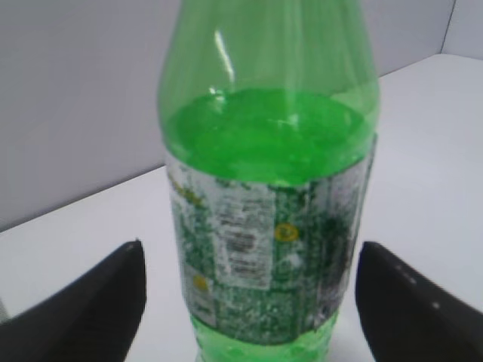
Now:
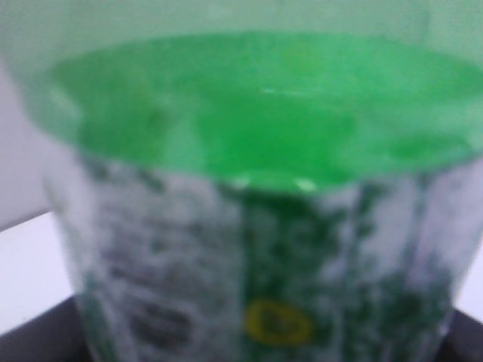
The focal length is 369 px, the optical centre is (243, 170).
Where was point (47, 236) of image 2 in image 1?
[112, 203]
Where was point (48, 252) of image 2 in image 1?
[114, 214]
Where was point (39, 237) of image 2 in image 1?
[107, 203]
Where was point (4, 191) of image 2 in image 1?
[78, 170]
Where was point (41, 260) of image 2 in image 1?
[110, 219]
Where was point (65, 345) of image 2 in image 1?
on the gripper
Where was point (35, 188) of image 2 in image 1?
[100, 168]
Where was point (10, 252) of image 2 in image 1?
[88, 213]
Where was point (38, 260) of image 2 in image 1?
[107, 219]
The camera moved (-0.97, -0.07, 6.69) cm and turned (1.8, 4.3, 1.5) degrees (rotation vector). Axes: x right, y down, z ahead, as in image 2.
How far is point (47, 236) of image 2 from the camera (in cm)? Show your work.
In image 1: (112, 203)
Lens distortion: small
Corrected for the turn = (112, 203) rotated by (-1.8, -4.3, -1.5) degrees = (80, 220)
Disparity in x = 80 - 47 = 33 px
Pixels from centre = 80 - 243 = -163 px
Depth = (focal length × move right - pixels from centre × move ahead) / disparity = (369 × (-0.97) - (-163) × 6.69) / 33 = (-357.93 - (-1090.47)) / 33 = 732.54 / 33 = 22.2 cm
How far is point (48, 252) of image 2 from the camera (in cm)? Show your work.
In image 1: (114, 214)
Lens distortion: small
Corrected for the turn = (114, 214) rotated by (-1.8, -4.3, -1.5) degrees = (83, 231)
Disparity in x = 83 - 48 = 35 px
Pixels from centre = 83 - 243 = -160 px
Depth = (focal length × move right - pixels from centre × move ahead) / disparity = (369 × (-0.97) - (-160) × 6.69) / 35 = (-357.93 - (-1070.4)) / 35 = 712.47 / 35 = 20.4 cm
